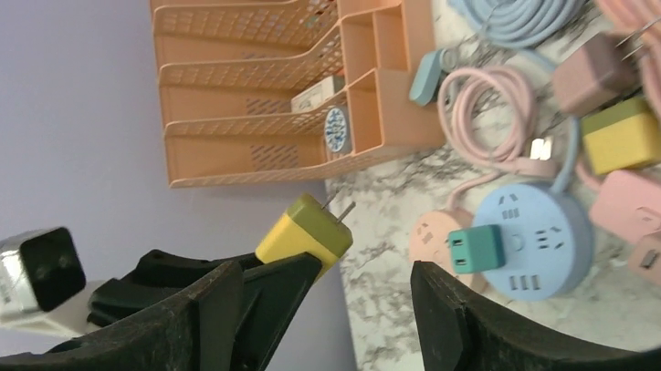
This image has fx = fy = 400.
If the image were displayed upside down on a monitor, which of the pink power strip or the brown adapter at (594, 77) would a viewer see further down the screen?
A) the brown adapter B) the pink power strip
A
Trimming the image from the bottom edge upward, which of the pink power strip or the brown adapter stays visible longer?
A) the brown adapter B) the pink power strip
A
